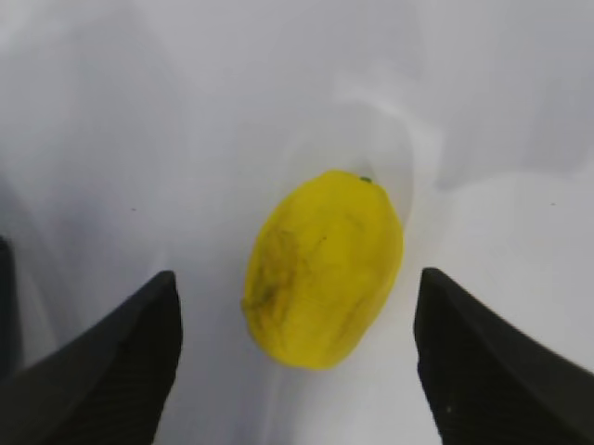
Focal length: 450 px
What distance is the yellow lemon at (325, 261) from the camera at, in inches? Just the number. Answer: 5.3
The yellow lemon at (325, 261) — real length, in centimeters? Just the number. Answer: 6.6
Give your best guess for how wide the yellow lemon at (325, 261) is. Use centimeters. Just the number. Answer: 4.7
